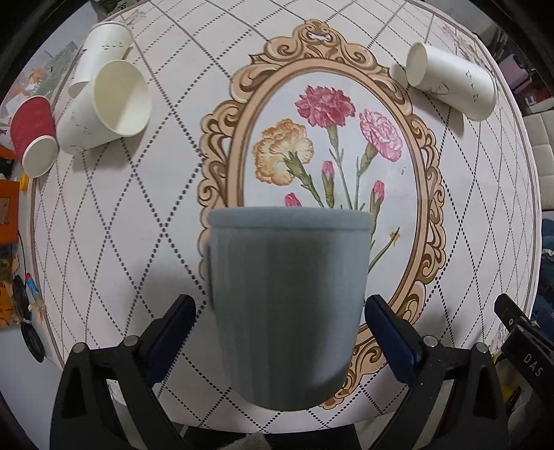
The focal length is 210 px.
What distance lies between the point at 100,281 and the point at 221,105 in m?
0.203

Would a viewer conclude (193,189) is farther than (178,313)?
Yes

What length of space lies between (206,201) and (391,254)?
15.2cm

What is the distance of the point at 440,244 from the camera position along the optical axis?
0.511 ft

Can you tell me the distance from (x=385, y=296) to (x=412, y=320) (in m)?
0.045

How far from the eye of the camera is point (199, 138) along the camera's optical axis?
15.1 centimetres

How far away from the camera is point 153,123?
0.490 feet

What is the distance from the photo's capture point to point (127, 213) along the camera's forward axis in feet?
0.501

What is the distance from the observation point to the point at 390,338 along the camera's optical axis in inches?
2.99

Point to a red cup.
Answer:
(33, 135)

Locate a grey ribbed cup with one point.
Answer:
(289, 305)

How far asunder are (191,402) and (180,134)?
0.863 feet

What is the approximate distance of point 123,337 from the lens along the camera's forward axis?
0.516ft

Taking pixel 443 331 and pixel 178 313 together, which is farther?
pixel 443 331

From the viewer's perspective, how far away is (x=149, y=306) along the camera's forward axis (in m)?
0.156

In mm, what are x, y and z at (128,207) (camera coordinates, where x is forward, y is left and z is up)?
(153, 132, 24)

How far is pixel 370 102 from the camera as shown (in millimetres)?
150

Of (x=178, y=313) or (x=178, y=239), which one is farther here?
(x=178, y=239)

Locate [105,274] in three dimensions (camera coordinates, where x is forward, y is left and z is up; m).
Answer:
(0.155, 0.169, -0.039)
